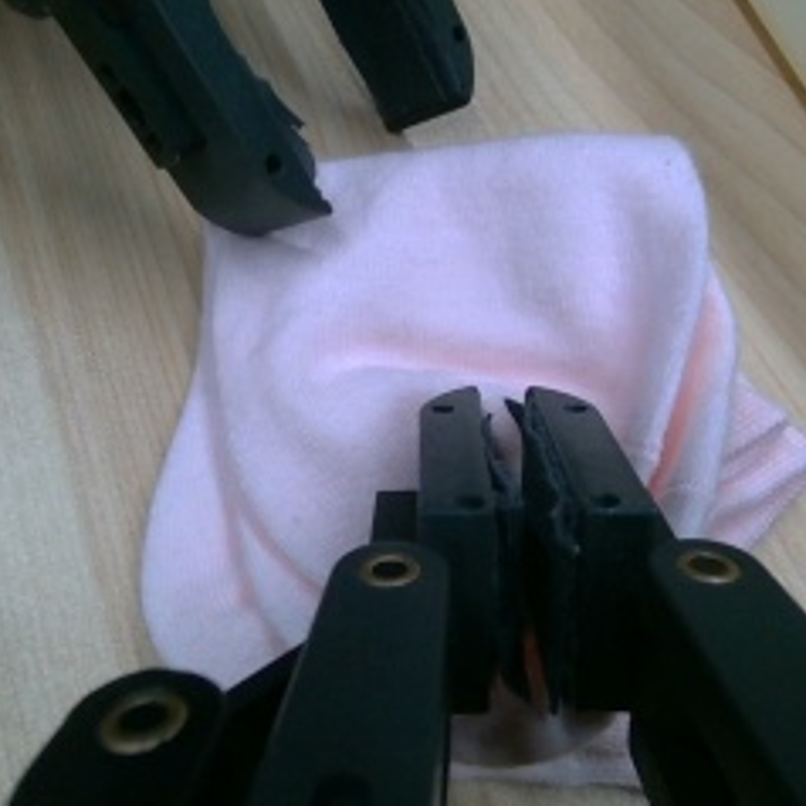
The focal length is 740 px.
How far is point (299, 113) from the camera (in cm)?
15.0
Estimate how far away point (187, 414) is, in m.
0.117
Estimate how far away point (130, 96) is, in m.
0.111
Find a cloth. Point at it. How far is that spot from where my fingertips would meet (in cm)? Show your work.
Where the fingertips would meet: pixel (496, 456), depth ≈ 11.2 cm
Cloth: pixel (452, 282), depth ≈ 10.4 cm
Forward = object depth − fingertip depth = 10.4 − 11.2 = -0.8 cm
Right of the fingertips ≈ -0.7 cm
Down from the fingertips ≈ -2.5 cm
Straight-line distance = √(forward² + right² + down²) = √((-0.8)² + (-0.7)² + (-2.5)²) = 2.7 cm
